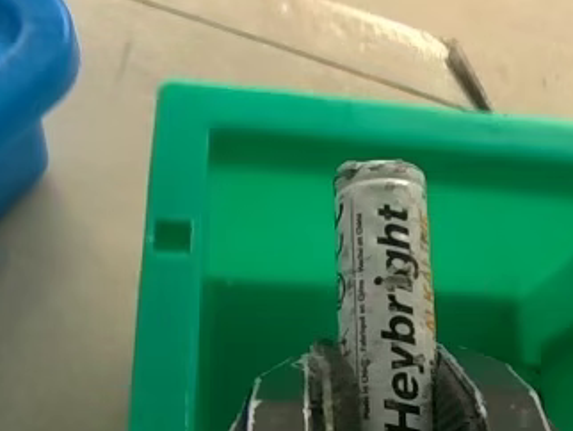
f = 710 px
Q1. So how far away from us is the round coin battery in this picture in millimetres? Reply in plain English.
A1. I can't spot any round coin battery.

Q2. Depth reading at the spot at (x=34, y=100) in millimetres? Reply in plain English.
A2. The camera is 148mm from the spot at (x=34, y=100).

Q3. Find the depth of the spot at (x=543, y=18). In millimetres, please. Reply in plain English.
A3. Close to 292mm.

